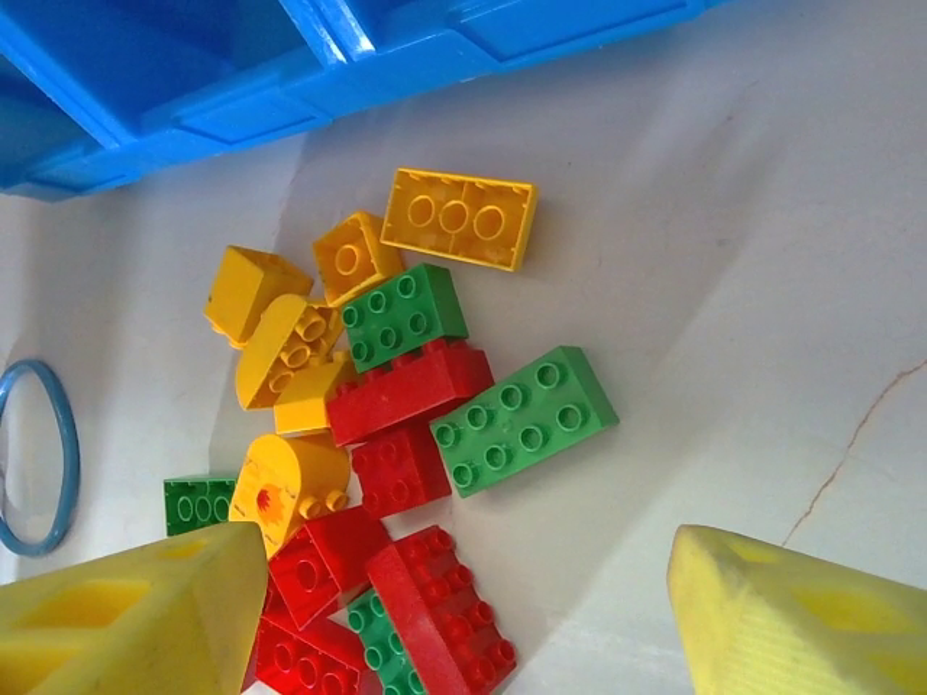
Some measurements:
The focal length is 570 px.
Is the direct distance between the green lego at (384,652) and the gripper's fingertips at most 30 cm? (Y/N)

Y

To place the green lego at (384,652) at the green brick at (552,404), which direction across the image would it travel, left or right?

right

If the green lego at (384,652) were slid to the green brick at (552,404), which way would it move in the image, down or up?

up

